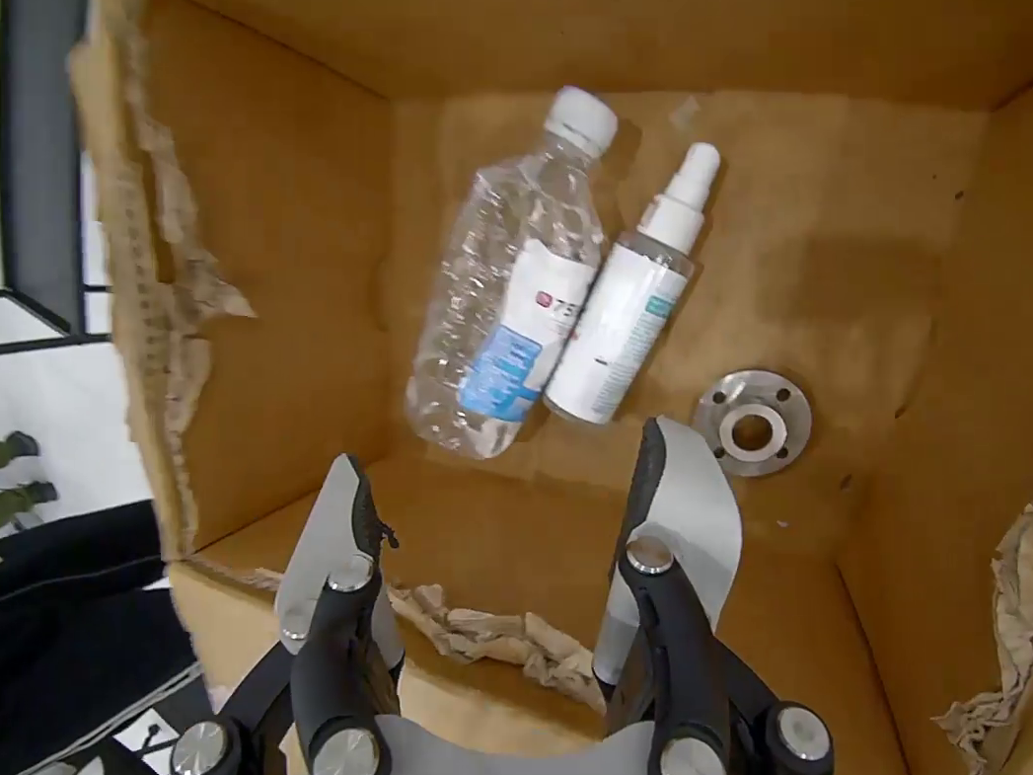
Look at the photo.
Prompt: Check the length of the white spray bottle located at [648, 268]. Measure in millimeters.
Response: 143 millimeters

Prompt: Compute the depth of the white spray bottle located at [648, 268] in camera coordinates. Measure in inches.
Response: 9 inches

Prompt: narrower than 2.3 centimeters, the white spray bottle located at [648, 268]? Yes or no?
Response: no

